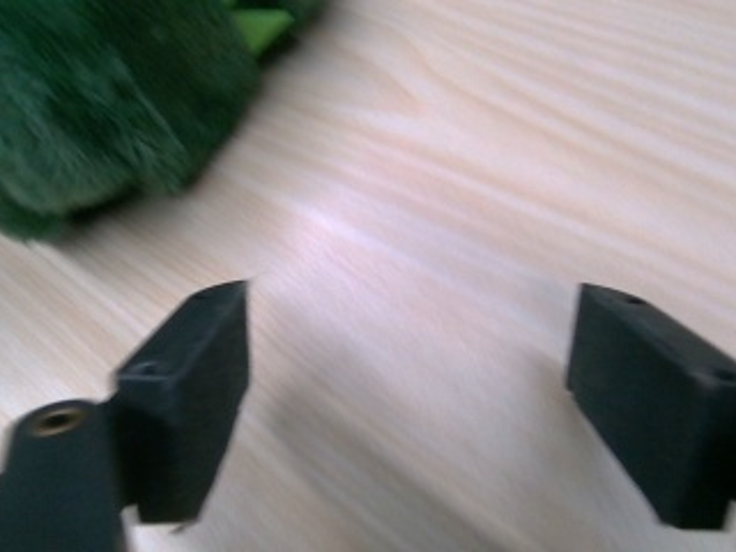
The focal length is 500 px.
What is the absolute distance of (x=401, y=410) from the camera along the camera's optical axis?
0.361 feet

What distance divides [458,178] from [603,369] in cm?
7.3

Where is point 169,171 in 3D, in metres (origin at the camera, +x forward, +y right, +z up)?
(0.132, -0.053, 0.028)

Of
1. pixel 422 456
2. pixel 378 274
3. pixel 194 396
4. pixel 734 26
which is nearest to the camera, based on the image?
pixel 194 396

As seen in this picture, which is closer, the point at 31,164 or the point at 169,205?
the point at 31,164

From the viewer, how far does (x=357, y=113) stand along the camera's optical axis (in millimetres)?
154

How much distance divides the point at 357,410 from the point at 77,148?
0.088 metres

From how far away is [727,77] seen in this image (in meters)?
0.151

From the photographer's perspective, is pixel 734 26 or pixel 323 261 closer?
pixel 323 261

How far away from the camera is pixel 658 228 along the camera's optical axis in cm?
12.8

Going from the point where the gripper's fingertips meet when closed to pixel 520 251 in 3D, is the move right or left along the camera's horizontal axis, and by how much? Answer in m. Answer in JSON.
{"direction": "right", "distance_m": 0.032}

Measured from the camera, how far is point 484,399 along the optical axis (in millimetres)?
110

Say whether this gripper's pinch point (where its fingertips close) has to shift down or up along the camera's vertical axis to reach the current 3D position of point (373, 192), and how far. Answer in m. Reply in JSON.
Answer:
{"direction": "up", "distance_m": 0.030}

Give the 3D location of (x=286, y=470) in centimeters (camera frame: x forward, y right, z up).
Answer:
(10.6, -1.7, -4.1)

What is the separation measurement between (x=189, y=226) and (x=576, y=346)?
4.03 inches

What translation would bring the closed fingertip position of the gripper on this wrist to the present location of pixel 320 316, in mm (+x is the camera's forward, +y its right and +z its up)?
(9, -19, -3)

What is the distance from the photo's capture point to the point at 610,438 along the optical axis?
0.079 metres

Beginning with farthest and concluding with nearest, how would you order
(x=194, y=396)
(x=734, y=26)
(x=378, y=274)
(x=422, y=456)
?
1. (x=734, y=26)
2. (x=378, y=274)
3. (x=422, y=456)
4. (x=194, y=396)

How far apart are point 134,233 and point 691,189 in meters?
0.151

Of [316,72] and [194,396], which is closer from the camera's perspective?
[194,396]

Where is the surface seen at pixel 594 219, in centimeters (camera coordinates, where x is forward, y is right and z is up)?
(13.0, 5.9, 1.5)

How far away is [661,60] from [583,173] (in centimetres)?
5.4

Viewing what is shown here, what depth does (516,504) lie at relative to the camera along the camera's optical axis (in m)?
0.100

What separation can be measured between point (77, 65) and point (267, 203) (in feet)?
0.178

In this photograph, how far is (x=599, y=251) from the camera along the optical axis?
0.126 meters

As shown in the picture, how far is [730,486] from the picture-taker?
6.5 centimetres

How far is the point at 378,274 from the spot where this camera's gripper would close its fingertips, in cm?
1.6
